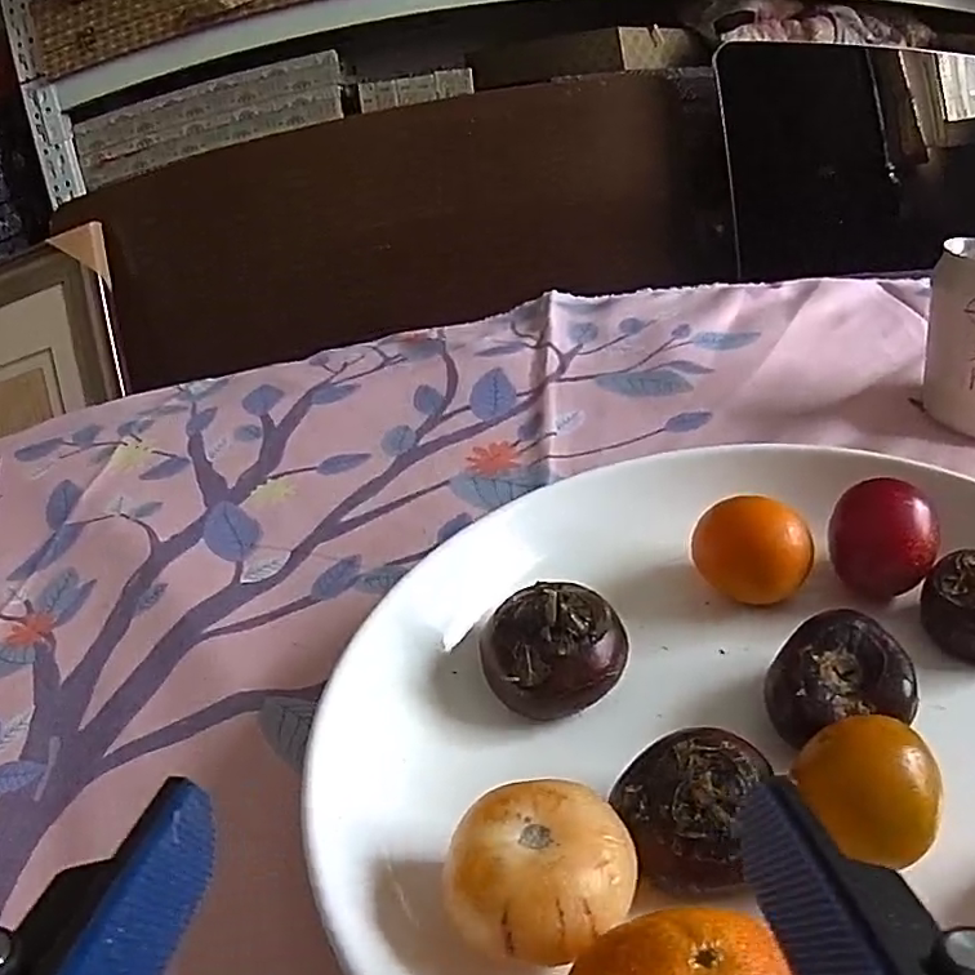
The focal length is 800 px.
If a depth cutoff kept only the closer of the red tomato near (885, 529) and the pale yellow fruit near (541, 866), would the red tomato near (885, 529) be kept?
no
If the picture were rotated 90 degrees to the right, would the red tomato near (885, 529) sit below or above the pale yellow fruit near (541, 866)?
below
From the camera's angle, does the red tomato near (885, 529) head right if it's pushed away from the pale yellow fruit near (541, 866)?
yes
